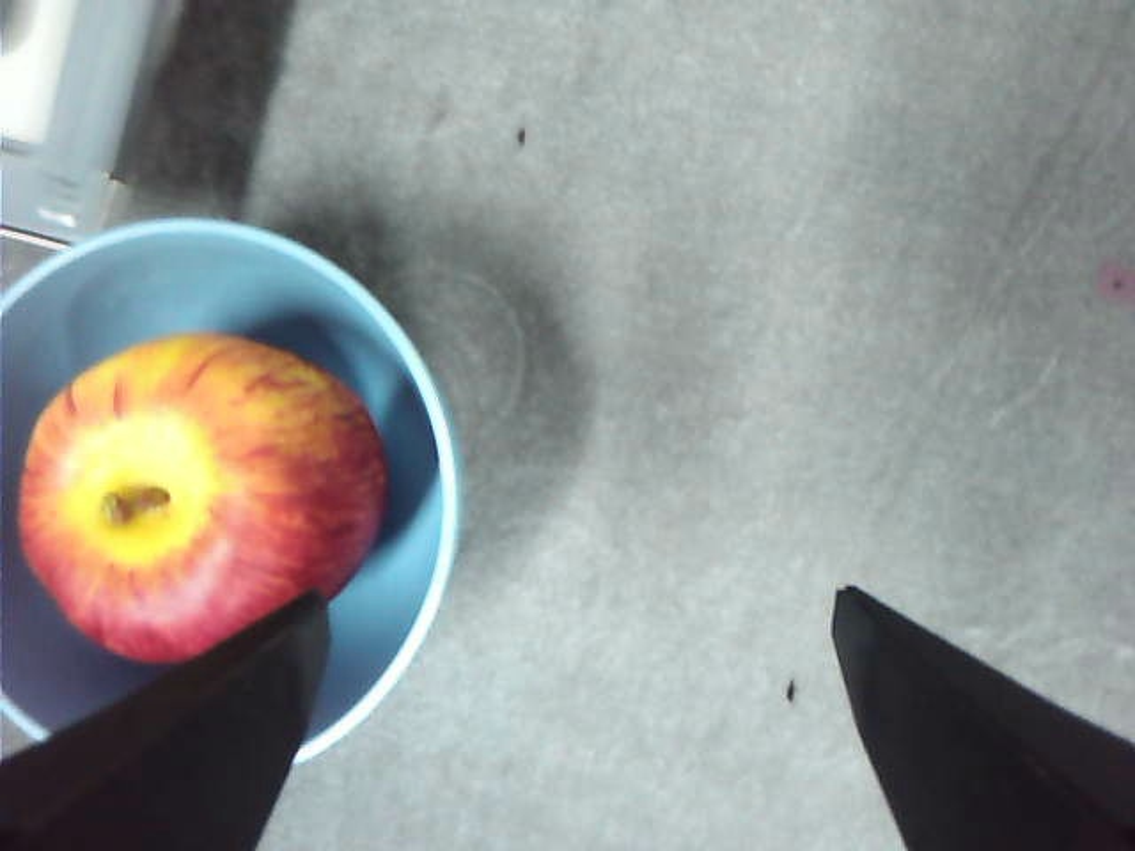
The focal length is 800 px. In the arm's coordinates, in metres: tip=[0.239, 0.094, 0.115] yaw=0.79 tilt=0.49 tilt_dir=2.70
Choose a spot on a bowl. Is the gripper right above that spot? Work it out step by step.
Bowl: pixel (412, 479)
Where the gripper would land: (641, 564)
Error right in the image ≈ -0.059 m
Error up in the image ≈ 0.021 m
Image right, in the arm's axes = (cos(yaw), sin(yaw)) = (cos(0.79), sin(0.79)) = (0.704, 0.710)
Image up, in the arm's axes = (-sin(yaw), cos(yaw)) = (-0.710, 0.704)
Move = error right · image right + error up · image up = -0.059 · (0.704, 0.710) + 0.021 · (-0.710, 0.704) = (-0.056, -0.027) m
Goal = tip + move = (0.239, 0.094) + (-0.056, -0.027) = (0.183, 0.067) m
Length of the move = √((-0.056)² + (-0.027)²) = 0.062 m
Lined up (within 0.02 m)? 0.062 ≥ 0.02, so no
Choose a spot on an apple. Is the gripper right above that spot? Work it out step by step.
Apple: pixel (197, 488)
Where the gripper would land: (641, 564)
Error right in the image ≈ -0.081 m
Error up in the image ≈ 0.019 m
Image right, in the arm's axes = (cos(yaw), sin(yaw)) = (cos(0.79), sin(0.79)) = (0.704, 0.710)
Image up, in the arm's axes = (-sin(yaw), cos(yaw)) = (-0.710, 0.704)
Move = error right · image right + error up · image up = -0.081 · (0.704, 0.710) + 0.019 · (-0.710, 0.704) = (-0.071, -0.044) m
Goal = tip + move = (0.239, 0.094) + (-0.071, -0.044) = (0.168, 0.050) m
Length of the move = √((-0.071)² + (-0.044)²) = 0.084 m
Lined up (within 0.02 m)? 0.084 ≥ 0.02, so no
